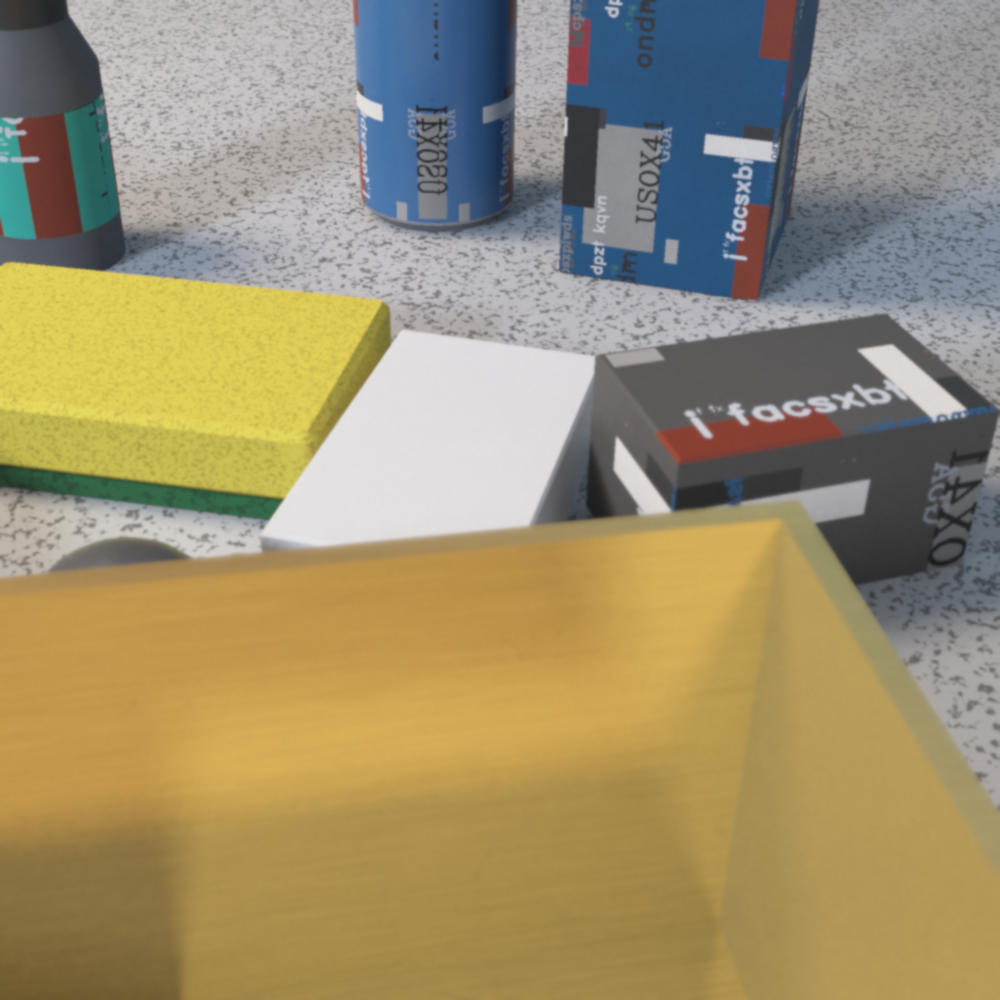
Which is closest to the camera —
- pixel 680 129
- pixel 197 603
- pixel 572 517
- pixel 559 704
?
pixel 197 603

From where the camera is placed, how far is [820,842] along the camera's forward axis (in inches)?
7.44

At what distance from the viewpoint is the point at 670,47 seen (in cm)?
40.4

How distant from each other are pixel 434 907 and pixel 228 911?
32 mm

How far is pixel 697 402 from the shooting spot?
0.304 m

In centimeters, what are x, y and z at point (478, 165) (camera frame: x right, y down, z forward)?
(-0.7, -11.0, 46.6)

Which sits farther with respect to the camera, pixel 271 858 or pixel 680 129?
pixel 680 129

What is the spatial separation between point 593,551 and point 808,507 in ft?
0.411

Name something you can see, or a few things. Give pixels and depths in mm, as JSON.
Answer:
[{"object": "sponge", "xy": [174, 385], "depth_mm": 341}]

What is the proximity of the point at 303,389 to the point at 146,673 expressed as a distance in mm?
161

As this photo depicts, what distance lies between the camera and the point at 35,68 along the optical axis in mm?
409

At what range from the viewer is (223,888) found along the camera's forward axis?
0.696ft

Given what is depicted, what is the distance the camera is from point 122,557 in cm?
26.0

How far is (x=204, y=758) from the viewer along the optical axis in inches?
7.76

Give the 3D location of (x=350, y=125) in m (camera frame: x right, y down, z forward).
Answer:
(-0.059, -0.148, 0.563)

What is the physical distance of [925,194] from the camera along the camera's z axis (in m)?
0.513

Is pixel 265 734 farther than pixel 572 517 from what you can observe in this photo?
No

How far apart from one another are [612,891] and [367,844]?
4.3cm
